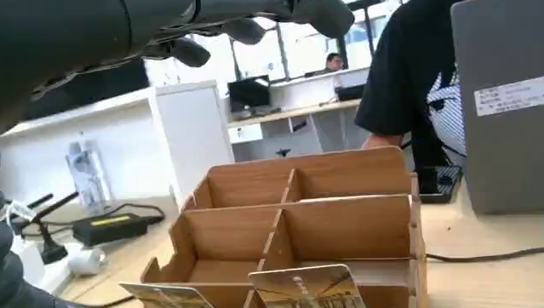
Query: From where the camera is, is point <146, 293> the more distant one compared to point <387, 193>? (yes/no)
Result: No
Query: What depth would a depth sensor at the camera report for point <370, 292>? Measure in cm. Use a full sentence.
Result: From the look of it, point <370, 292> is 21.8 centimetres from the camera.
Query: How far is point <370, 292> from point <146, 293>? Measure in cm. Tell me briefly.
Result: Straight-line distance, point <370, 292> to point <146, 293>: 14.0 centimetres.
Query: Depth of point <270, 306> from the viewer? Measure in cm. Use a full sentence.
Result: From the lens, point <270, 306> is about 20.6 centimetres away.
